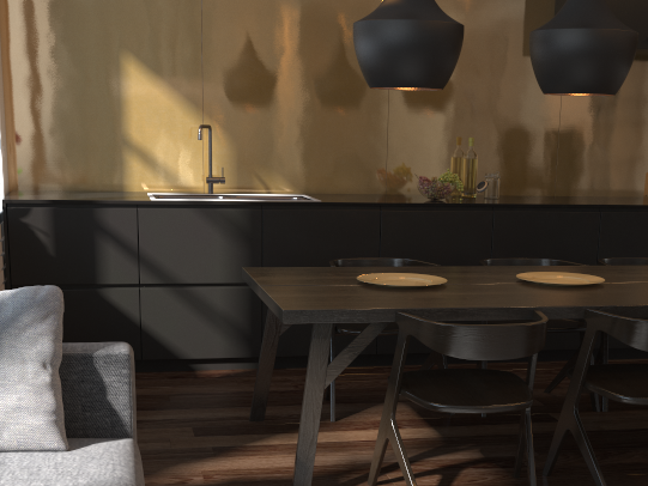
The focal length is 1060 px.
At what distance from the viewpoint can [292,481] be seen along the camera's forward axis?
358cm

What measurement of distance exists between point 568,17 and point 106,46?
282cm

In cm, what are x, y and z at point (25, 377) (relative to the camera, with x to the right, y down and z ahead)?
(-77, 35, 273)

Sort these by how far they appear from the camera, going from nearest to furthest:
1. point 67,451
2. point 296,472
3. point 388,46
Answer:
point 67,451, point 296,472, point 388,46

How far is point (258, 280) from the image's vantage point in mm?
4165

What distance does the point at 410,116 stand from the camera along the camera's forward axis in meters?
6.36

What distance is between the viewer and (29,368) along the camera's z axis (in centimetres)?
275

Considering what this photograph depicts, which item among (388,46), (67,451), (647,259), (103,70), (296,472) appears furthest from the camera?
(103,70)

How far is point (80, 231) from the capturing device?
17.6 feet

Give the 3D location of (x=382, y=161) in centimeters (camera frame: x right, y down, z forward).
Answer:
(35, -47, 636)

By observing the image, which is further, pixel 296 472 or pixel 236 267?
pixel 236 267

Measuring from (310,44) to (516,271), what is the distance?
2.20 meters

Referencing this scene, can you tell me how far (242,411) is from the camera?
479 cm

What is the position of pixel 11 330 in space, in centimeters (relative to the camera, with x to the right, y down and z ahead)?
(-81, 23, 277)

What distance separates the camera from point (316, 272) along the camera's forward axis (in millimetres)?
4447

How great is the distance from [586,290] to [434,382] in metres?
0.80

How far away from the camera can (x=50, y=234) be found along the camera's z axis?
5.34m

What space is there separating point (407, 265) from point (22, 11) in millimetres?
2523

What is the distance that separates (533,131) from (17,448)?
178 inches

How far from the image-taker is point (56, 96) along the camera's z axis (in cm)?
596

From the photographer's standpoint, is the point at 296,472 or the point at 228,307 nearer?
the point at 296,472

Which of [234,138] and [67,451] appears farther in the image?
[234,138]

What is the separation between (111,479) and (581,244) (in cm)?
393
